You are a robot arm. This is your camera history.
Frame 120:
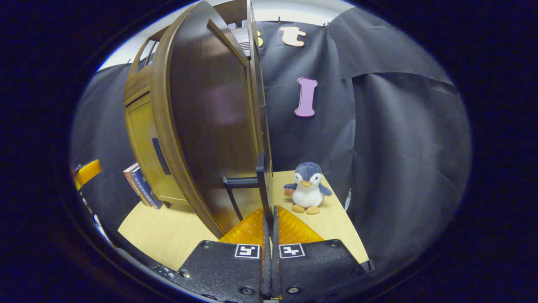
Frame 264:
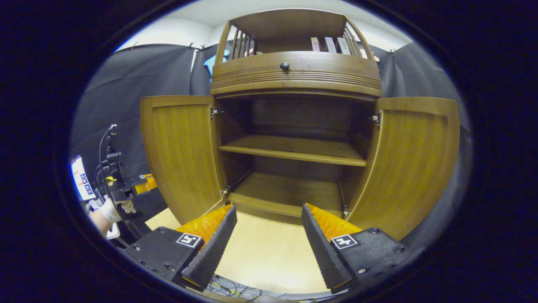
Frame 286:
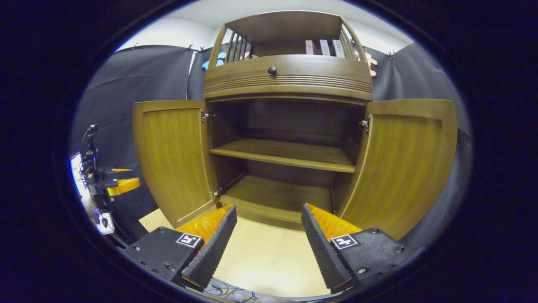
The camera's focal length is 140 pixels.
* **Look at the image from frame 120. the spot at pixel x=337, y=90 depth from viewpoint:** 745 millimeters
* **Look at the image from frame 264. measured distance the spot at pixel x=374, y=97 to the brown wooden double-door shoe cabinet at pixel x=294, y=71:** 250 millimeters
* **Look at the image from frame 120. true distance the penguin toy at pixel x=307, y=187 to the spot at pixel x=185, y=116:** 463 millimeters
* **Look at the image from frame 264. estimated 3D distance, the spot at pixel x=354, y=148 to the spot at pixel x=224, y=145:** 560 millimeters
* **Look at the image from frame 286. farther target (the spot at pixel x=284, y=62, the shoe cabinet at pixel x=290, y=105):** the shoe cabinet at pixel x=290, y=105
